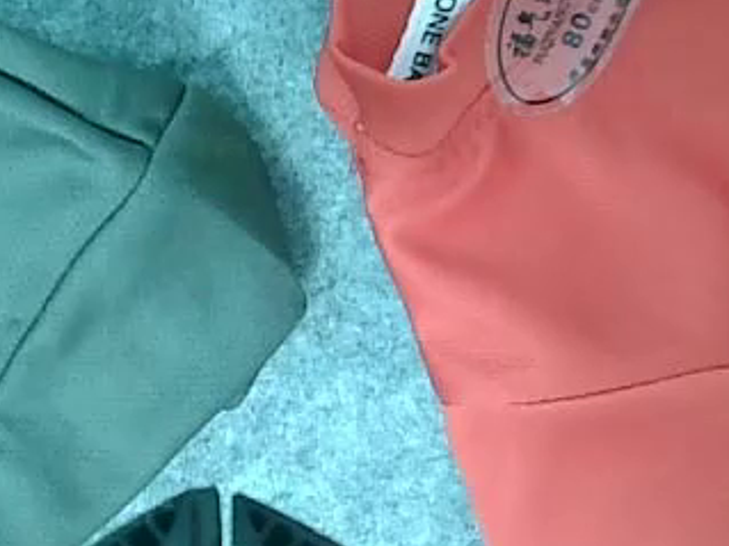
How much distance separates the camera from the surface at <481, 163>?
19 centimetres
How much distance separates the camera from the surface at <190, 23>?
20 centimetres
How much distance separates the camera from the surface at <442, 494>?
23 centimetres
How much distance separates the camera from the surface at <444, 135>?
19 centimetres
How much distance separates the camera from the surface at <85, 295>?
18 centimetres
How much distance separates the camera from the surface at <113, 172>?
17 centimetres
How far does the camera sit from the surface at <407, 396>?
22 centimetres
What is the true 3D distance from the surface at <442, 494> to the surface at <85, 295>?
9 centimetres
